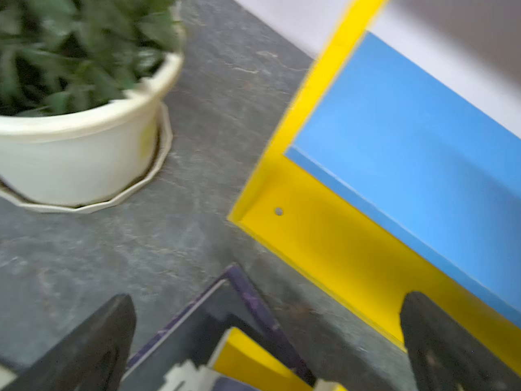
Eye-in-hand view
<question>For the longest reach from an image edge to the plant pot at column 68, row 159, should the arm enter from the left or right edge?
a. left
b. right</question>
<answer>b</answer>
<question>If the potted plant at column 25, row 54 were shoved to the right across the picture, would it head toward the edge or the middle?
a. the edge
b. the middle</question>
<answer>b</answer>
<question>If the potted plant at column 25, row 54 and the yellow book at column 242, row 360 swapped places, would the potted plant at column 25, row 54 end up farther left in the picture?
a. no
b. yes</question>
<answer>a</answer>
